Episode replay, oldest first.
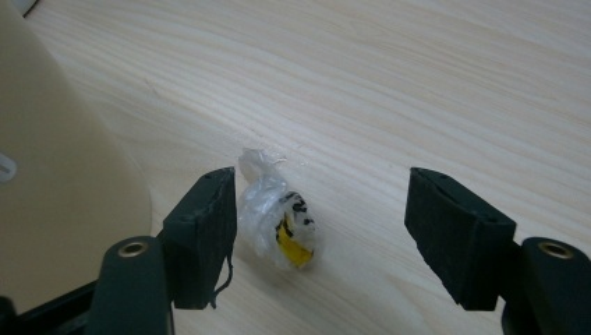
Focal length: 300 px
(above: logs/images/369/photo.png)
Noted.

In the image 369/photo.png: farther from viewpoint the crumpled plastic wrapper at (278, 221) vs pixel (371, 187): pixel (371, 187)
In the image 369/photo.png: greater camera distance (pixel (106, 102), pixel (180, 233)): pixel (106, 102)
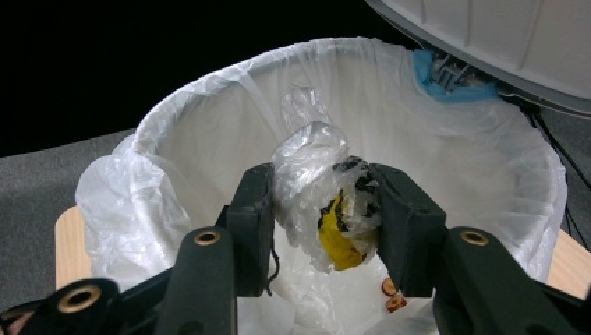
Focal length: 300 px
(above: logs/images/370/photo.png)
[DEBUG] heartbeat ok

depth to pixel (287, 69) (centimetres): 22.6
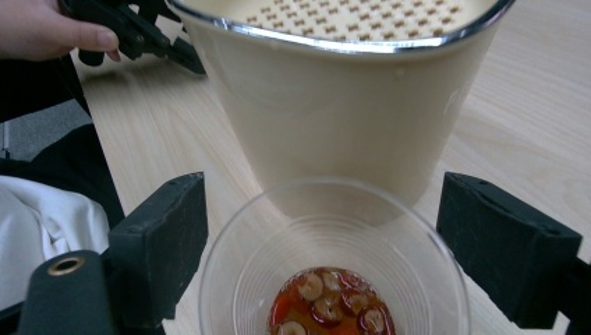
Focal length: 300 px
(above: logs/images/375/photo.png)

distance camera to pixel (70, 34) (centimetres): 25.2
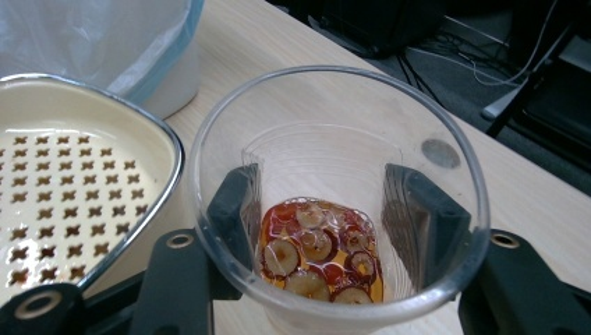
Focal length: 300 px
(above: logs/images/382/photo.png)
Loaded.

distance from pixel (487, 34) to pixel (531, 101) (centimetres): 134.7
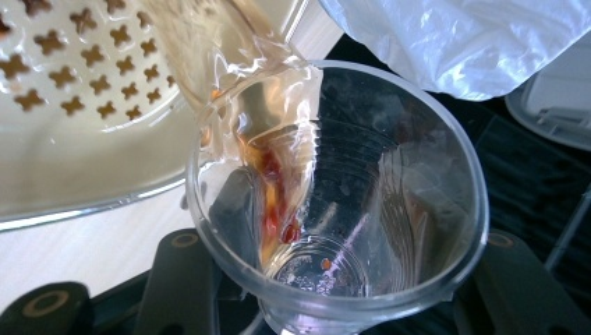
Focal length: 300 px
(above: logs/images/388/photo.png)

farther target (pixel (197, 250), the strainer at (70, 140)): strainer at (70, 140)
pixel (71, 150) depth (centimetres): 11.0
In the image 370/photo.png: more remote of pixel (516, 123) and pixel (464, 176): pixel (464, 176)
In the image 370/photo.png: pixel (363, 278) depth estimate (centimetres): 33.5
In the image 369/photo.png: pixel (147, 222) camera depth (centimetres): 16.7
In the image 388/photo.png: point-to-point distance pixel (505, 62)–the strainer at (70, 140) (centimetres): 22.4
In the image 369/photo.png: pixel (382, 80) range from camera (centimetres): 22.0
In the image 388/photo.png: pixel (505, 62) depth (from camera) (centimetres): 17.9
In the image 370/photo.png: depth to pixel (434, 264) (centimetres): 7.5
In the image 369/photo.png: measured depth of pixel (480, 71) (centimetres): 22.4
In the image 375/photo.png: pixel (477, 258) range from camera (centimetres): 7.9
